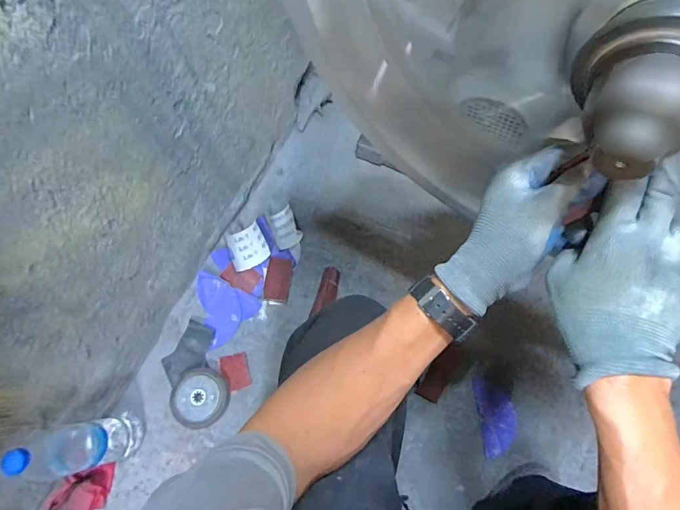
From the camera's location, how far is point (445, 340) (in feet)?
1.162

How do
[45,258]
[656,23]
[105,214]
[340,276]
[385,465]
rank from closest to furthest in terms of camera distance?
1. [656,23]
2. [385,465]
3. [45,258]
4. [105,214]
5. [340,276]

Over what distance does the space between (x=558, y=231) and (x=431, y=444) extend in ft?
2.061

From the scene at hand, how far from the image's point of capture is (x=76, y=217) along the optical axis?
1.910 ft

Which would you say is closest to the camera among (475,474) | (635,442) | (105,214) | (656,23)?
(656,23)

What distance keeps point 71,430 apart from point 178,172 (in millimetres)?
451

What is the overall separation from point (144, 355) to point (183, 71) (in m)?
0.536

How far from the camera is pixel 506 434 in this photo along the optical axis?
78.5cm

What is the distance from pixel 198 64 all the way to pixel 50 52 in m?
0.228

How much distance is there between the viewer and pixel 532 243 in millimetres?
303

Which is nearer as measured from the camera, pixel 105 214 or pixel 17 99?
pixel 17 99

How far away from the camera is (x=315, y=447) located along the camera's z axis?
0.356 m

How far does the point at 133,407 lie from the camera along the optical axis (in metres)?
0.853

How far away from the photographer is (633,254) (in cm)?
27.9

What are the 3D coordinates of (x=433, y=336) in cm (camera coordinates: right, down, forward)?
(7.9, 6.8, 34.6)

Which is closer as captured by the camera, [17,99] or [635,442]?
[635,442]

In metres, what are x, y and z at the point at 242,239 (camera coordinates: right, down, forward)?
(-0.210, -0.034, 0.930)

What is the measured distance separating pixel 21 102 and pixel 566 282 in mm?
552

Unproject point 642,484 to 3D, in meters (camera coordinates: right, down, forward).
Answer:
(0.214, 0.162, 0.279)

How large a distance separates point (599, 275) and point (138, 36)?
58.3cm

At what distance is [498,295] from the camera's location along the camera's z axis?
341 mm

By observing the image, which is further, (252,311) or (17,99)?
(252,311)

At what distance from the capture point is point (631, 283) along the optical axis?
278mm
